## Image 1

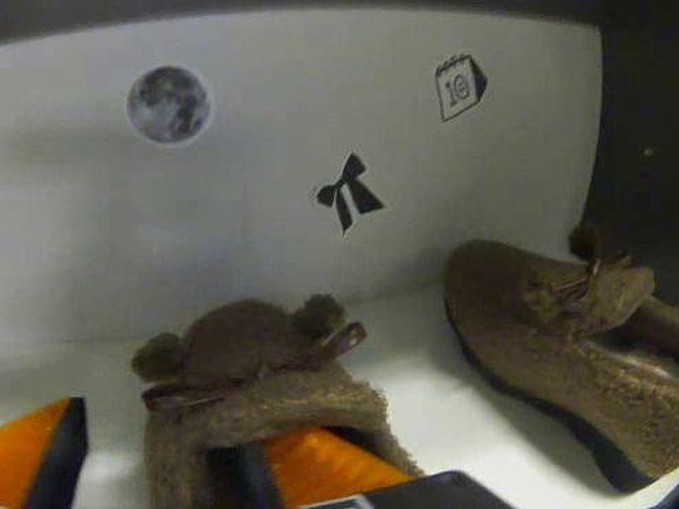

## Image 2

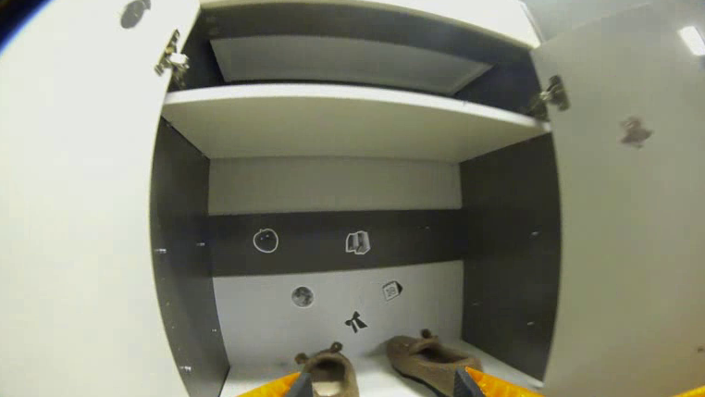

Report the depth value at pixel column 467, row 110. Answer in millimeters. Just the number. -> 336
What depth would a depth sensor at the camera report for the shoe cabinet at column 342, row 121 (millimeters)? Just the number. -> 381
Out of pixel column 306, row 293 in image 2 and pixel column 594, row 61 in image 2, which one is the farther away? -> pixel column 306, row 293 in image 2
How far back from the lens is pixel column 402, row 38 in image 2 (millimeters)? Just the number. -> 401
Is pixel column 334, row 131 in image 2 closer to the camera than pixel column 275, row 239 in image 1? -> No
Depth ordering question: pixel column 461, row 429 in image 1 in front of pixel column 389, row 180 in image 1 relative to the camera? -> Yes
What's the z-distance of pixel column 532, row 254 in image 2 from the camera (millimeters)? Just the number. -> 393
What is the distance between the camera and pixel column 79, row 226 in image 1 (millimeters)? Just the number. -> 207
